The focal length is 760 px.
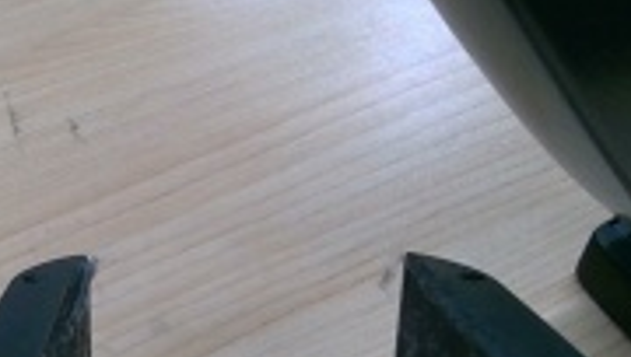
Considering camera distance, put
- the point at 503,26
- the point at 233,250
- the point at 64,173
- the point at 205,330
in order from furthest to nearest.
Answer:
the point at 64,173 > the point at 233,250 > the point at 205,330 > the point at 503,26

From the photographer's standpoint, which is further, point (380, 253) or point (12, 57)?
point (12, 57)

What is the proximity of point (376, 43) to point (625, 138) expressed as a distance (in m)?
0.212

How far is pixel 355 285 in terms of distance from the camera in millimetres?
218

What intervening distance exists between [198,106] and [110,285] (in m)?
0.085

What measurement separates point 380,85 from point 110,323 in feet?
0.426

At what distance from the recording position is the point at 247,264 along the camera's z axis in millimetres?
226

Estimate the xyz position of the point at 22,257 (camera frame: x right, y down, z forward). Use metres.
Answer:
(-0.093, 0.024, 0.231)

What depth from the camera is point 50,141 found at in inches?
10.72

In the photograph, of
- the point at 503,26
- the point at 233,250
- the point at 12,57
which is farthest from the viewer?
the point at 12,57

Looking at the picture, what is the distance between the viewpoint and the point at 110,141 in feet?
0.887

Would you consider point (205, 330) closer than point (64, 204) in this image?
Yes

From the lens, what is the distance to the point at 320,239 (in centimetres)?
23.1

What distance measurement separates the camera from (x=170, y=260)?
0.227 metres

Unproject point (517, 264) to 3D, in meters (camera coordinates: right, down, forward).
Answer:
(0.054, 0.024, 0.221)

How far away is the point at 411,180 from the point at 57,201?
11.6 cm

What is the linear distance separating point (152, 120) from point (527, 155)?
0.127 meters

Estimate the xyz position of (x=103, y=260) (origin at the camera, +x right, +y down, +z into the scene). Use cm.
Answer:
(-6.6, 2.5, 22.9)

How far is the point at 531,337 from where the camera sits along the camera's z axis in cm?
8.6

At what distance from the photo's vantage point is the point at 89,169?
0.260m

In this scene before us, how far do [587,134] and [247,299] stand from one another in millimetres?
137

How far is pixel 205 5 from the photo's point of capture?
0.330 meters
